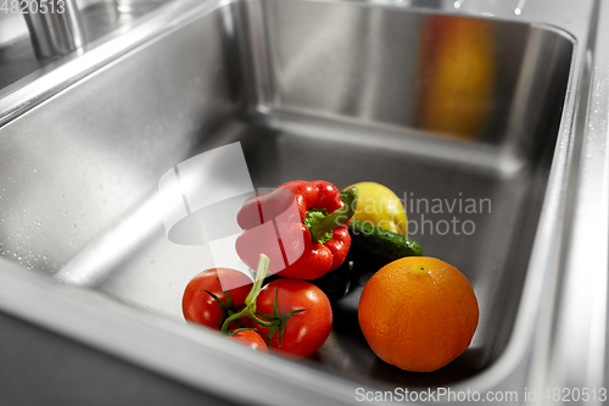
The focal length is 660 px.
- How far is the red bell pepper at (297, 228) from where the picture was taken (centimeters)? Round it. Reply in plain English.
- The red bell pepper at (297, 228) is at a depth of 47 cm.
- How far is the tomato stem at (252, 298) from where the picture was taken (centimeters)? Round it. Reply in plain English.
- The tomato stem at (252, 298) is at a depth of 42 cm.
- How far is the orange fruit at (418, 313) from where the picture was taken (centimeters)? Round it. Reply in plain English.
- The orange fruit at (418, 313) is at a depth of 42 cm.
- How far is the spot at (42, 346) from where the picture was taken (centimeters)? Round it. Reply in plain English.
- The spot at (42, 346) is at a depth of 35 cm.
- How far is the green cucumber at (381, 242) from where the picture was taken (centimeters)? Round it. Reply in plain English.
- The green cucumber at (381, 242) is at a depth of 52 cm.
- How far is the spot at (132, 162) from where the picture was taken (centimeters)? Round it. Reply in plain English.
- The spot at (132, 162) is at a depth of 67 cm.
